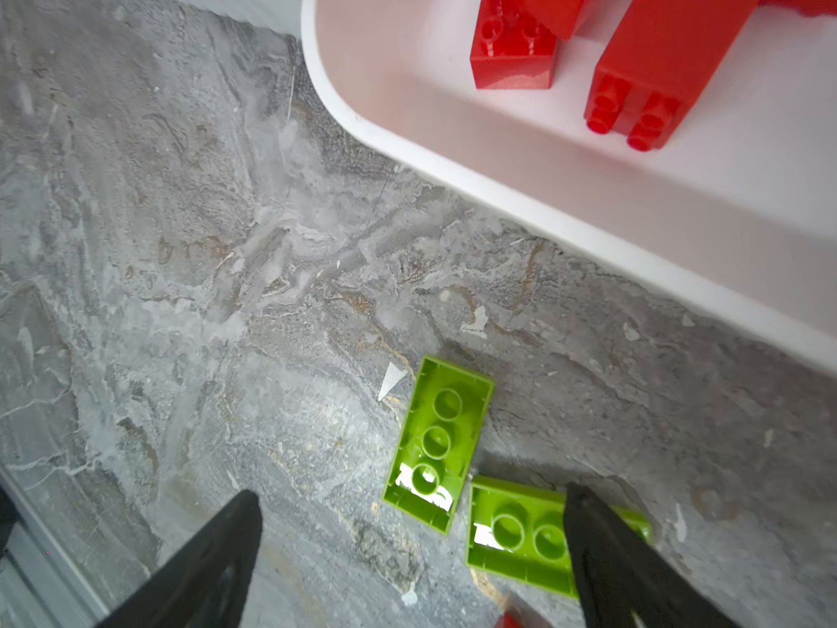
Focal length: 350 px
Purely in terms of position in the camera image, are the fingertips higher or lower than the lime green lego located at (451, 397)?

lower

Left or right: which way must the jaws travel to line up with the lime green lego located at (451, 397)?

right

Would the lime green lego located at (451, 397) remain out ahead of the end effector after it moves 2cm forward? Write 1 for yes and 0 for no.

1

